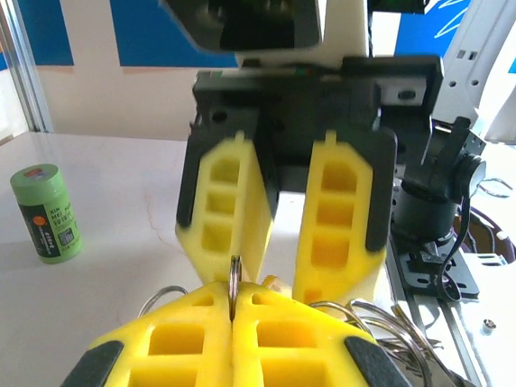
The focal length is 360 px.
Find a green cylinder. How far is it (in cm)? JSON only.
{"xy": [47, 213], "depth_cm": 37.8}
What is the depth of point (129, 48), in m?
0.731
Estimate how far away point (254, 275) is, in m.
0.136
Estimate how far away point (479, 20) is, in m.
0.325
